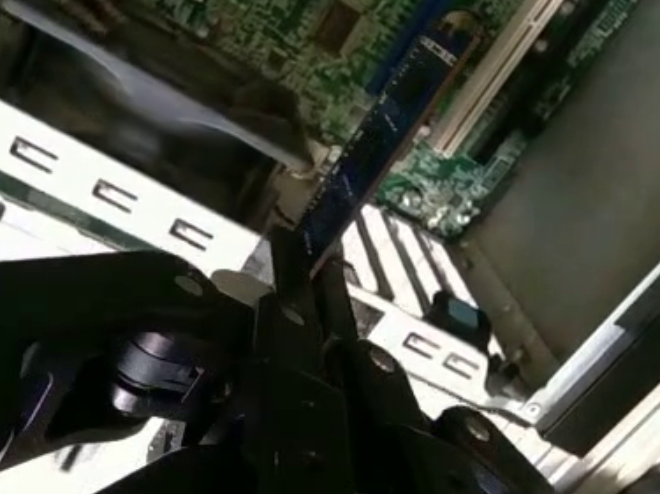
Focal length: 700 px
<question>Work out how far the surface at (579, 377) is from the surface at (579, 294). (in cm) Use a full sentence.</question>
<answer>In the real scene, the surface at (579, 377) and the surface at (579, 294) are separated by 5.9 centimeters, point to point.</answer>
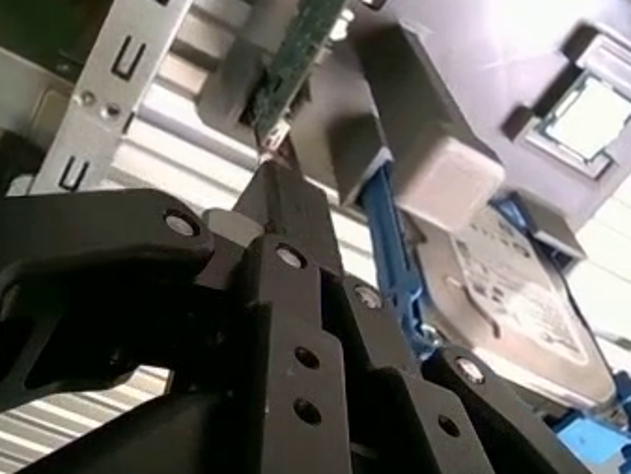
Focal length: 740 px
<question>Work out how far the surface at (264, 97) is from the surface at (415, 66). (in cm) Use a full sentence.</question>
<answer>In the real scene, the surface at (264, 97) and the surface at (415, 66) are separated by 6.4 centimeters, point to point.</answer>
